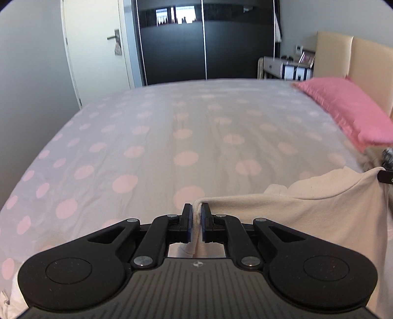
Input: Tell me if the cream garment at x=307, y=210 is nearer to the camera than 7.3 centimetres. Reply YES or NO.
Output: NO
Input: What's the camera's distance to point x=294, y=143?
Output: 58 centimetres
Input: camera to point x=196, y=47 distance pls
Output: 188 centimetres
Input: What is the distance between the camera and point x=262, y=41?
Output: 185 centimetres
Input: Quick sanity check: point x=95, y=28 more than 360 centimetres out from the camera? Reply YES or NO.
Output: NO
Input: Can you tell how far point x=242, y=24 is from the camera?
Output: 172 centimetres
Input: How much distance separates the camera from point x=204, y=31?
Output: 175 centimetres
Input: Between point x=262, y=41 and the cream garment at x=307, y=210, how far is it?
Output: 245 centimetres
